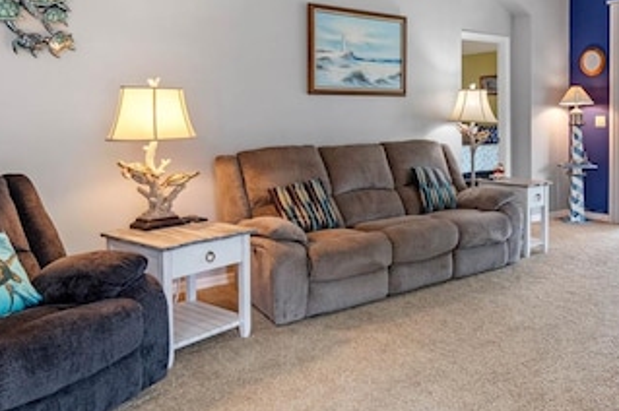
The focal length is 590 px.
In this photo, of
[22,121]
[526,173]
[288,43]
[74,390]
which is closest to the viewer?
[74,390]

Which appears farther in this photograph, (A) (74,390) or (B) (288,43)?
(B) (288,43)

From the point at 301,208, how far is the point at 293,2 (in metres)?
1.65

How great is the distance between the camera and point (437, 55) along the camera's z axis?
17.6ft

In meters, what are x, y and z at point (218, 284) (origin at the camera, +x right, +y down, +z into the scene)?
(-0.62, 0.54, 4.45)

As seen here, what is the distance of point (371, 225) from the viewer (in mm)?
4107

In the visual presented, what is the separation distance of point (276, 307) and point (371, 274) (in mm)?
656

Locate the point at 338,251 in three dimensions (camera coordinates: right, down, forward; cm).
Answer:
(19, 26, 362)

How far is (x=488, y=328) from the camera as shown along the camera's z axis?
11.0 ft

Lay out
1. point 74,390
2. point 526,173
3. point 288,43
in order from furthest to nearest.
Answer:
point 526,173
point 288,43
point 74,390

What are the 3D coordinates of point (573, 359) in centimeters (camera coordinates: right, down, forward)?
(132, 76, 286)

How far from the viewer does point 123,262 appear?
2.77 m

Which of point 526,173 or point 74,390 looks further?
point 526,173

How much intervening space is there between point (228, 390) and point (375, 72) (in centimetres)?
302

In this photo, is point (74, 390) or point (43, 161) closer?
point (74, 390)

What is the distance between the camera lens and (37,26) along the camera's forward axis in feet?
11.7

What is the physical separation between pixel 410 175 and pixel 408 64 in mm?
1136

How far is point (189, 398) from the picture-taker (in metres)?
2.78

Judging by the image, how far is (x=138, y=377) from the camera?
2.74 m

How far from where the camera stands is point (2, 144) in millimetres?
3574

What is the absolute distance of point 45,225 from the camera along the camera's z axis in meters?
3.15

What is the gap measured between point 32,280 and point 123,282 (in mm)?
435

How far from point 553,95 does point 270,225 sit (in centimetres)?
437
